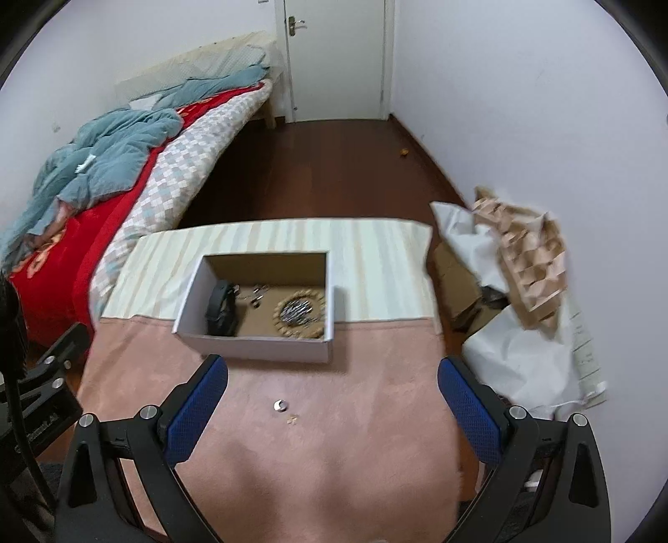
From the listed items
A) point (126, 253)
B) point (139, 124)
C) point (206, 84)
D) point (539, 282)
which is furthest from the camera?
point (206, 84)

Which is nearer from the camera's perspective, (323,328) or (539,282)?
(323,328)

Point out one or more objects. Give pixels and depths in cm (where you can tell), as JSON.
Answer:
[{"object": "wooden bead bracelet", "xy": [299, 314]}, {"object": "white cardboard box", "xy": [251, 349], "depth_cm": 26.9}, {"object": "silver ring", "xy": [279, 404]}, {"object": "black watch", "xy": [220, 309], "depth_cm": 29.3}, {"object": "closed door", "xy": [338, 59]}]

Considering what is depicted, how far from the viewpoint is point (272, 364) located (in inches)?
11.82

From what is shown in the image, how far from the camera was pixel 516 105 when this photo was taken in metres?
0.548

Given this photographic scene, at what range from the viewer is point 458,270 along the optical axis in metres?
0.724

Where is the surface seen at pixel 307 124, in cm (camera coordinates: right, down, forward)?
(-21.6, -138.0, 192.5)

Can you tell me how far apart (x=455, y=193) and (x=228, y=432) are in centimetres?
135.4

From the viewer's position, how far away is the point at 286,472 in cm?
22.2

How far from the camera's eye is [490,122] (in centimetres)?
72.7

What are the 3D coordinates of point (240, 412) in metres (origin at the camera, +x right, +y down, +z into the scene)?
(-0.108, 0.152, 0.263)

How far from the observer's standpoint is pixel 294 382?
0.287 metres

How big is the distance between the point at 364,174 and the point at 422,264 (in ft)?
3.698

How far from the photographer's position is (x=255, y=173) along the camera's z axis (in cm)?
141.4

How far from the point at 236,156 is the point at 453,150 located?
4.646ft

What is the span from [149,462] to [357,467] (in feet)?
0.819

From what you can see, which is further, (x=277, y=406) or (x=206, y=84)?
(x=206, y=84)

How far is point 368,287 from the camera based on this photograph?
366 mm
